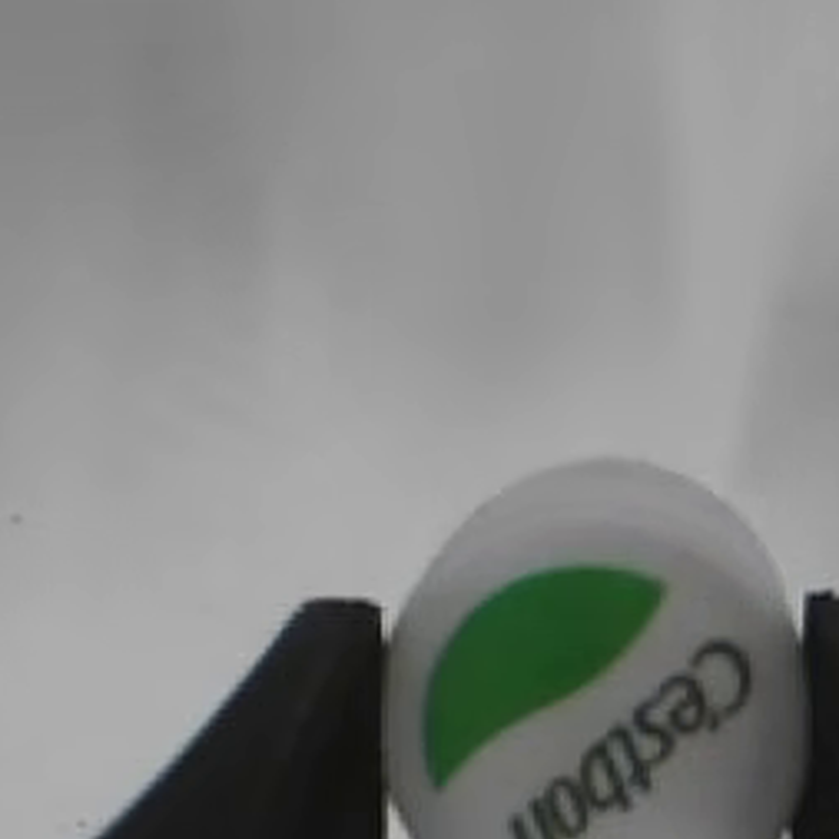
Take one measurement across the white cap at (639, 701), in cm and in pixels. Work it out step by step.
True size ≈ 2.8 cm
Endpoints: (386, 701), (807, 701)
Apparent size = 807 − 386 = 421 px
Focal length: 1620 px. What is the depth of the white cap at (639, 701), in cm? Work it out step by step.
Depth = focal length × true size ÷ apparent size = 1620 × 2.8 ÷ 421 = 10.8 cm
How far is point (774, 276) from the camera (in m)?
0.152
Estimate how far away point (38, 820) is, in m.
0.167
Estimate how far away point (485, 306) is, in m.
0.154
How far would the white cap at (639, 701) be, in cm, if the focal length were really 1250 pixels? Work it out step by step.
Depth = focal length × true size ÷ apparent size = 1250 × 2.8 ÷ 421 = 8.3 cm
